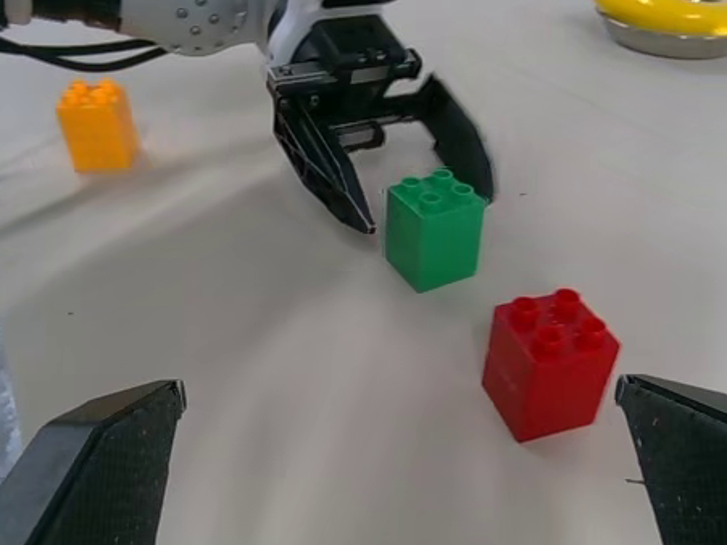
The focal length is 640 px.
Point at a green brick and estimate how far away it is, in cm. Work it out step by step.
Position in the image: (436, 212)
Edge pixels: (430, 287), (439, 169)
Apparent size = √((439 − 430)² + (287 − 169)²) = 118 px
True size ≈ 5.1 cm
Distance = focal length × true size / apparent size = 640 × 5.1 / 118 = 27.7 cm
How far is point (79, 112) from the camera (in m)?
0.327
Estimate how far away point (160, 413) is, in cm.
9.5
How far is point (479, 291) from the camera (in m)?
0.292
